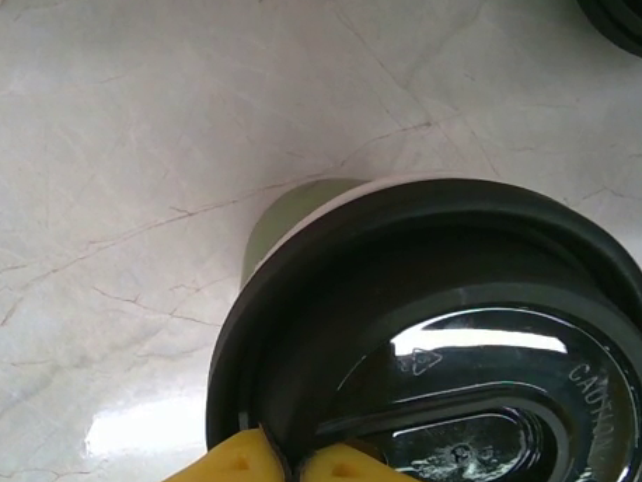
the takeout coffee at [440, 390] camera range - 3.5 inches
the takeout coffee at [440, 390] / the point at [414, 84] distance - 5.8 inches
distance from camera to the point at [471, 464] - 3.9 inches
range to the point at [251, 418] - 3.8 inches
